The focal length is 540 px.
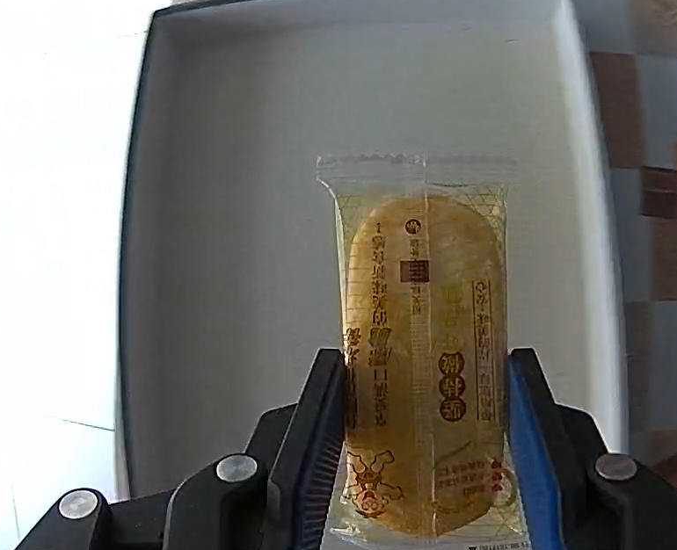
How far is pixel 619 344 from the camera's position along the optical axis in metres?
0.187

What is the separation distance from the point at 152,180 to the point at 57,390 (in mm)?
816

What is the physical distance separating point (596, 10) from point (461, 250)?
0.669 ft

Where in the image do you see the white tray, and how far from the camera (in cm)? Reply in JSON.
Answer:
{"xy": [350, 89], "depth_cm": 25.0}

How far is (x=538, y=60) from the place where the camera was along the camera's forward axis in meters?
0.236

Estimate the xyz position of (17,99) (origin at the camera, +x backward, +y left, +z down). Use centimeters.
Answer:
(-99.3, 72.4, -35.9)

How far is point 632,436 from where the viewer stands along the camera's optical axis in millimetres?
213

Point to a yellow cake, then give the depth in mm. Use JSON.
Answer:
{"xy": [422, 326], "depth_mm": 116}

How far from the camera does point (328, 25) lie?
0.836 ft

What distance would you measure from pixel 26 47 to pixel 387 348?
1.273 meters

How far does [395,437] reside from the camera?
113mm

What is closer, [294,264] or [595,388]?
[595,388]

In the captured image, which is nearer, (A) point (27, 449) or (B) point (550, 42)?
(B) point (550, 42)

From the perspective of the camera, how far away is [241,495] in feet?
0.255

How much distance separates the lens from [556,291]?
0.732 feet

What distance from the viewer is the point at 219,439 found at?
0.243m

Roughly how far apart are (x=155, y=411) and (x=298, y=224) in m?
0.113

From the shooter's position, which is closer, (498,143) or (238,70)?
(498,143)

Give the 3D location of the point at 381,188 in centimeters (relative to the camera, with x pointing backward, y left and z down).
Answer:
(-12.6, -1.0, -2.0)
